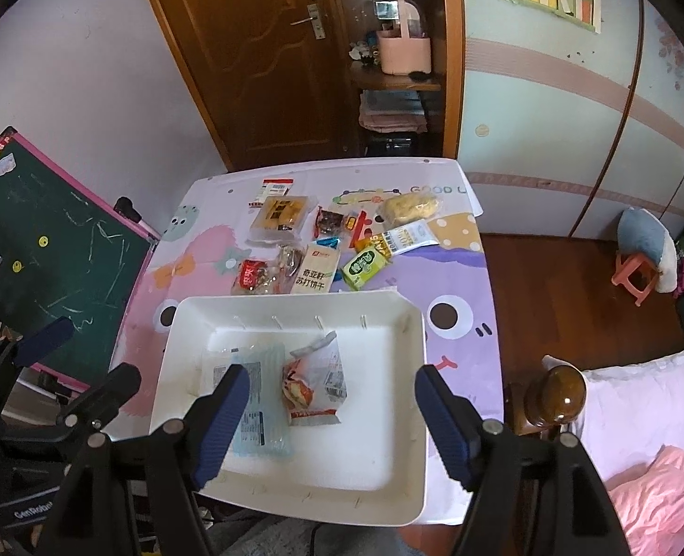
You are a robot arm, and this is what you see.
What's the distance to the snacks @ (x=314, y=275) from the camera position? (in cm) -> The snacks @ (x=314, y=275) is at a depth of 40.7 cm.
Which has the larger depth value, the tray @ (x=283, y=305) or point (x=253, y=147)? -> Of the two, the tray @ (x=283, y=305) and point (x=253, y=147), the farther is point (x=253, y=147).
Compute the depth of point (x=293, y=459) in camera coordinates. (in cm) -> Looking through the camera, point (x=293, y=459) is about 29.3 cm away.
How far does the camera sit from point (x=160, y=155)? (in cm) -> In camera coordinates, point (x=160, y=155) has a depth of 108.9 cm.
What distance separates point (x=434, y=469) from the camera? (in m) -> Seen from the camera, point (x=434, y=469) lies at a depth of 0.266 m.
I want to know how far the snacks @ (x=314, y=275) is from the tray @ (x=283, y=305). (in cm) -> Between the snacks @ (x=314, y=275) and the tray @ (x=283, y=305), the distance is 8.1 cm.
